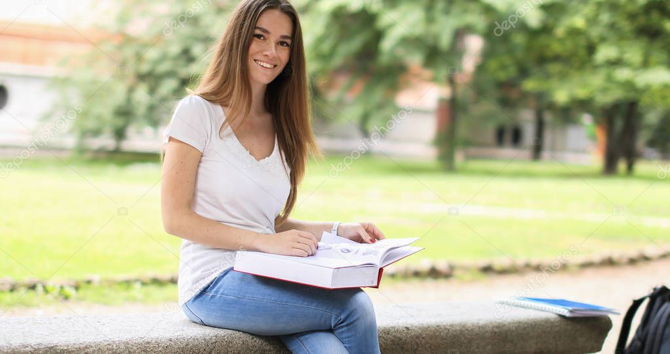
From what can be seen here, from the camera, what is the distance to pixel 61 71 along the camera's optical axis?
14.5 m

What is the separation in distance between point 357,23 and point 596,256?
30.3 feet

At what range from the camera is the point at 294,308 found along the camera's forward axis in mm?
1604

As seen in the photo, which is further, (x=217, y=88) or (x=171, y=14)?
(x=171, y=14)

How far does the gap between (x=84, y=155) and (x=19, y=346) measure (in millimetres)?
12686

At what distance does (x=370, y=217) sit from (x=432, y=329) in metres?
5.30

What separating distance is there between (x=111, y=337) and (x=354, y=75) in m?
13.7

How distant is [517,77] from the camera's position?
1956 centimetres

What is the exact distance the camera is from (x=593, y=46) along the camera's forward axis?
14.1m

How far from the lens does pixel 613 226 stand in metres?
7.74

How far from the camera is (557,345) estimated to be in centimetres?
231

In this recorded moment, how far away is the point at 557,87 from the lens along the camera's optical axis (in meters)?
14.6

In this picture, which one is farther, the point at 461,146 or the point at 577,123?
the point at 577,123

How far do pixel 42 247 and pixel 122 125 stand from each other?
9.07 m

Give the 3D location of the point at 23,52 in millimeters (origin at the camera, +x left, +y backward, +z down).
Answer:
(7388, -15422, -2952)

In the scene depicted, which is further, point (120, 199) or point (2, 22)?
point (2, 22)

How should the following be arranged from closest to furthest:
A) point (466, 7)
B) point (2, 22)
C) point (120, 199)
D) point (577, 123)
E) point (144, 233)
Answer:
point (144, 233) < point (120, 199) < point (466, 7) < point (2, 22) < point (577, 123)

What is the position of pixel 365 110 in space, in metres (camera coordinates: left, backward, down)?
(-0.68, -14.51, -1.49)

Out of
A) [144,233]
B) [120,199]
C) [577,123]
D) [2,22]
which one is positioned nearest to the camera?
[144,233]

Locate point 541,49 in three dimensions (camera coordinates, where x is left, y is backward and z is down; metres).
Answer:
(-4.78, -15.10, -2.95)

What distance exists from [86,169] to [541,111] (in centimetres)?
1594

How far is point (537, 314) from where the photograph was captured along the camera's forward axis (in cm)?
229

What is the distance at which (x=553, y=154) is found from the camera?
25.8m
